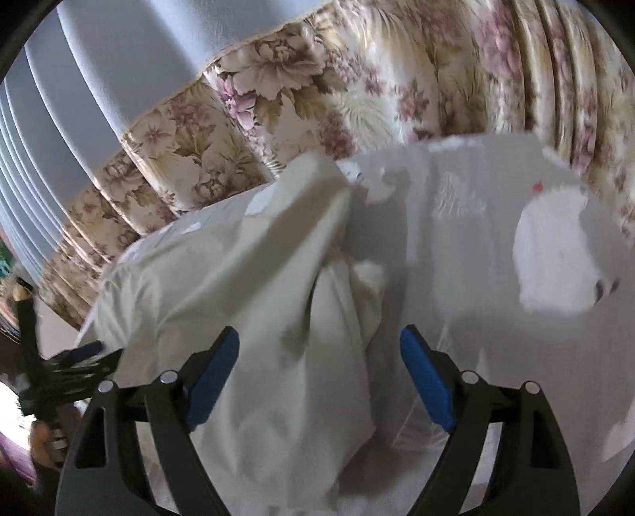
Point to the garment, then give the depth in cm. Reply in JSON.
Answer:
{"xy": [246, 286], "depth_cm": 16.8}

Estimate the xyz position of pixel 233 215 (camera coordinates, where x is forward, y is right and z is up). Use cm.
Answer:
(36.5, -13.4, 7.1)

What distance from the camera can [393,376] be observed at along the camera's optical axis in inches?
5.04

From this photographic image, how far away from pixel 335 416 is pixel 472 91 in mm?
501

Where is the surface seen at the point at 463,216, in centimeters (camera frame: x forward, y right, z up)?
(18.3, 12.6, 3.8)

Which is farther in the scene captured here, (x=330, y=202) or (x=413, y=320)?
(x=330, y=202)

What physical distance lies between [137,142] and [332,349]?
0.526 meters

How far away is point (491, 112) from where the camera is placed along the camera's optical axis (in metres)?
0.256

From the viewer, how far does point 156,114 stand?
13.70 inches

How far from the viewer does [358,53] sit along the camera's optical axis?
0.249 meters

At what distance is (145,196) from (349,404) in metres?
0.709

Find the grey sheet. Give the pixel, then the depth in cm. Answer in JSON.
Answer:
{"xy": [457, 238], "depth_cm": 17.2}

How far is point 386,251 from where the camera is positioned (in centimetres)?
19.4

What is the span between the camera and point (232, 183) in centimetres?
52.9

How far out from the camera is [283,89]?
0.338m

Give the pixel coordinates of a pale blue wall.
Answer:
(119,60)

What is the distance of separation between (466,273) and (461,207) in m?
0.073

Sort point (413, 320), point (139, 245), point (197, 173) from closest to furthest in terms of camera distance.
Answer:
point (413, 320), point (197, 173), point (139, 245)

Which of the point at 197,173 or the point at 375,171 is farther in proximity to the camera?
the point at 197,173

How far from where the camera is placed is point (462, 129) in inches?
14.12
